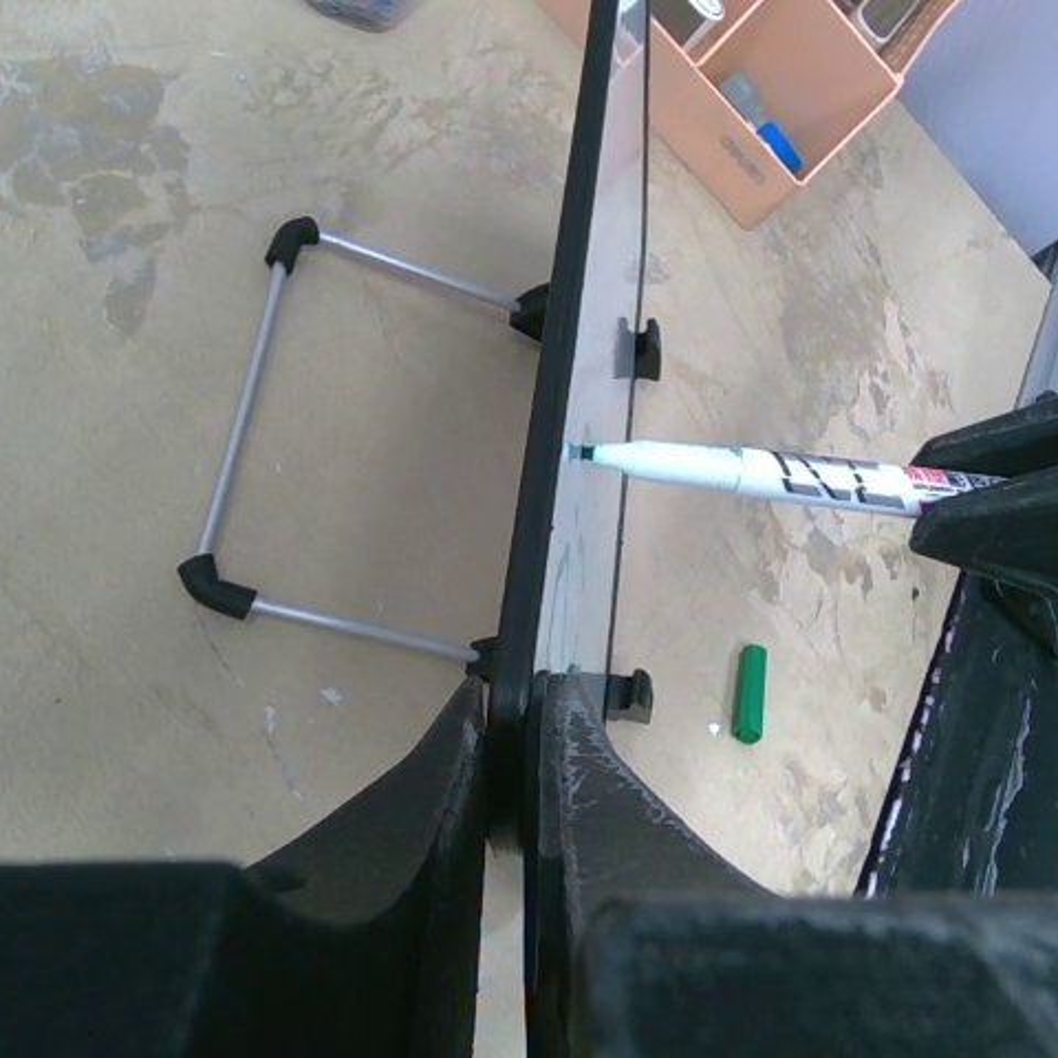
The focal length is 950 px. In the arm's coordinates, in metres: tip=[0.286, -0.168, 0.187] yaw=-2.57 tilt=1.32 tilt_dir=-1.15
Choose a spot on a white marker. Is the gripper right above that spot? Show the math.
White marker: pixel (840, 483)
Going straight down, the gripper lands at: (256, 837)
Error right in the image: about 0.062 m
Error up in the image: about 0.050 m
Image right, in the arm's axes = (cos(yaw), sin(yaw)) = (cos(-2.57), sin(-2.57)) = (-0.841, -0.541)
Image up, in the arm's axes = (-sin(yaw), cos(yaw)) = (0.541, -0.841)
Move = error right * image right + error up * image up = 0.062 * (-0.841, -0.541) + 0.050 * (0.541, -0.841) = (-0.025, -0.076) m
Target = tip + move = (0.286, -0.168) + (-0.025, -0.076) = (0.261, -0.244) m
Length of the move = sqrt((-0.025)^2 + (-0.076)^2) = 0.080 m
Lined up (within 0.02 m)? 0.080 >= 0.02, so no
